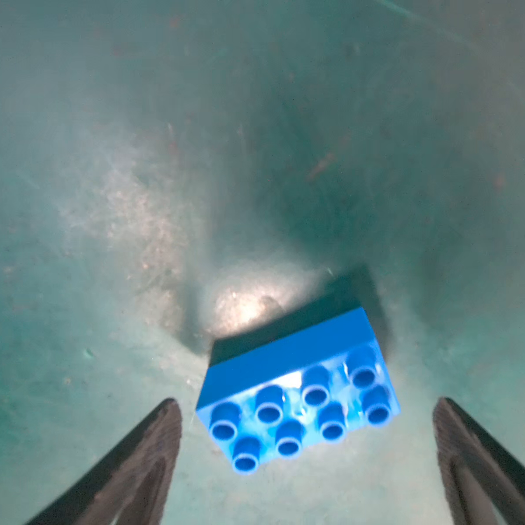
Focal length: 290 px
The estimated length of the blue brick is 6cm.
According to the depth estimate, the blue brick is 9cm from the camera.
